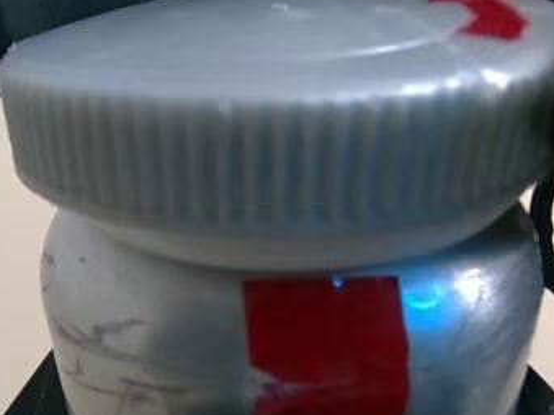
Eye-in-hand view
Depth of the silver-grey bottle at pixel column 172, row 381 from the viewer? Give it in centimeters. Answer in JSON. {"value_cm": 6.0}
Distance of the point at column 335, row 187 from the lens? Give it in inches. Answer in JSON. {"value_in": 2.1}
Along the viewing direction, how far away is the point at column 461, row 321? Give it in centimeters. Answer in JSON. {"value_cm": 6.2}
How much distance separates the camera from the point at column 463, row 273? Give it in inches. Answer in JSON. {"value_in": 2.5}
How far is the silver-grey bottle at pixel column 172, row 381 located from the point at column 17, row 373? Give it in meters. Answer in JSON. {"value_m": 0.245}
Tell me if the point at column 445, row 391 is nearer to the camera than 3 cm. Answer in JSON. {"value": false}
